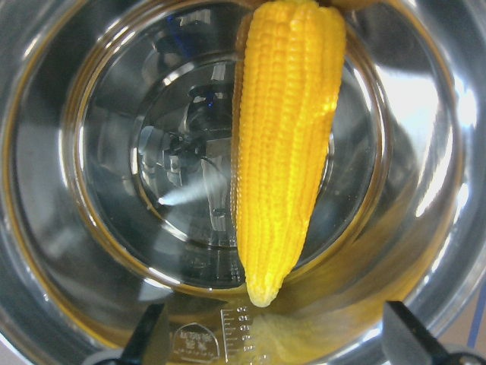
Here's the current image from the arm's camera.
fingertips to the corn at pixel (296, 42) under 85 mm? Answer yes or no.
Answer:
no
